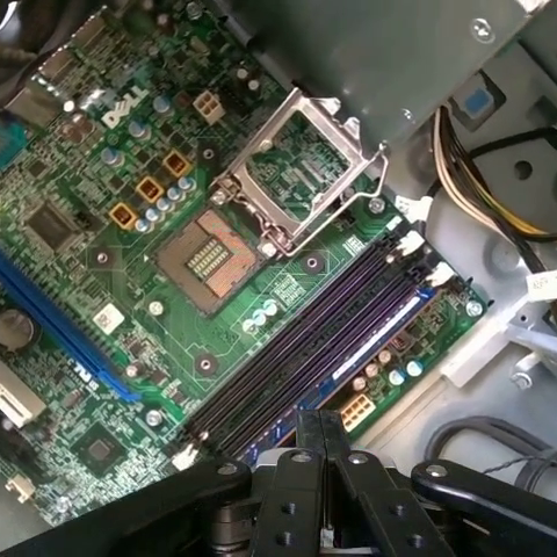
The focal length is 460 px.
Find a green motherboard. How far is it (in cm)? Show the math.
Position in the image: (96, 209)
Opposite edges: (10, 161), (239, 367)
Apparent size = √((239 − 10)² + (367 − 161)²) = 308 px
Physical size ≈ 15.5 cm
Depth = focal length × physical size / apparent size = 460 × 15.5 / 308 = 23.1 cm
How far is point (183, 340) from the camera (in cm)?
23.4
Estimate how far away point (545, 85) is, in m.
0.237
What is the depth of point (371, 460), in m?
0.115
